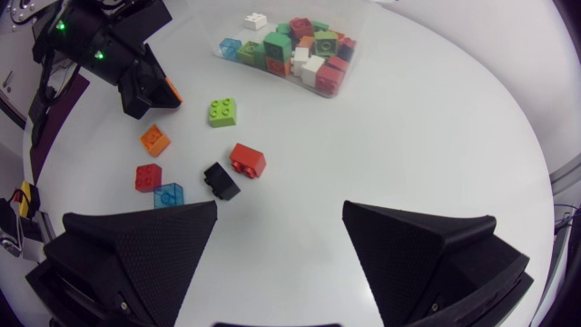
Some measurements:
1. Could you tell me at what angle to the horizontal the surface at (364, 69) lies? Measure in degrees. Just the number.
0
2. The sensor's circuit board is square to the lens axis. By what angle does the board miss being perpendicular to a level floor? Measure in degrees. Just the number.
69
